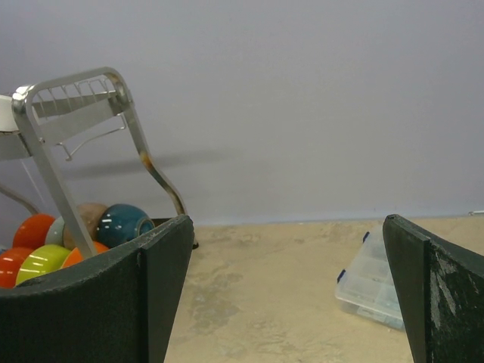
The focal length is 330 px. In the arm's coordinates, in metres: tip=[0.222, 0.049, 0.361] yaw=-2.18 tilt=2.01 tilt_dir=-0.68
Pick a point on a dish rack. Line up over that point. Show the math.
Dish rack: at (23, 124)
Spot straight below the gripper: below the image
Gap right in the image ~ -0.306 m
Gap up in the image ~ 0.238 m
Image right, in the arm's axes = (cos(yaw), sin(yaw)) = (cos(-2.18), sin(-2.18)) = (-0.572, -0.820)
Image up, in the arm's axes = (-sin(yaw), cos(yaw)) = (0.820, -0.572)
Move = gap right * image right + gap up * image up = -0.306 * (-0.572, -0.820) + 0.238 * (0.820, -0.572) = (0.370, 0.115) m
Target = tip + move = (0.222, 0.049) + (0.370, 0.115) = (0.592, 0.164) m
Length of the move = sqrt(0.370**2 + 0.115**2) = 0.387 m
Lined up already (within 0.02 m)? 0.387 >= 0.02, so no
